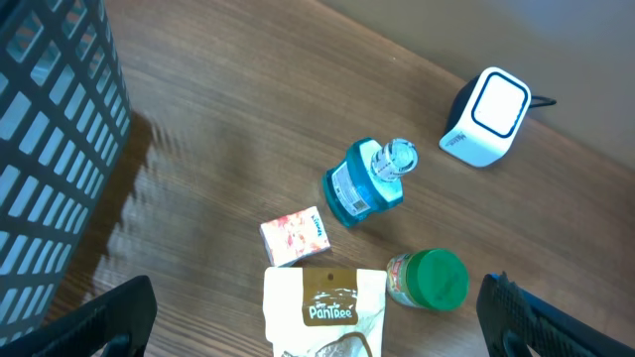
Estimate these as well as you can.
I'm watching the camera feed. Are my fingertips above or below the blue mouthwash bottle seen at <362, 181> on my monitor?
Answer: below
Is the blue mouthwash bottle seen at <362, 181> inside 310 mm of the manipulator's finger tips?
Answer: yes
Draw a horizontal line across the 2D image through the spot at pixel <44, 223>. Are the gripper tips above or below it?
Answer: below
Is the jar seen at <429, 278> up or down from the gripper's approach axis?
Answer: down
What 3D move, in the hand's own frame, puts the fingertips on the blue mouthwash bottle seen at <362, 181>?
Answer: right 44 mm / down 71 mm / forward 215 mm
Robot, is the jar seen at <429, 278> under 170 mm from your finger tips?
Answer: no
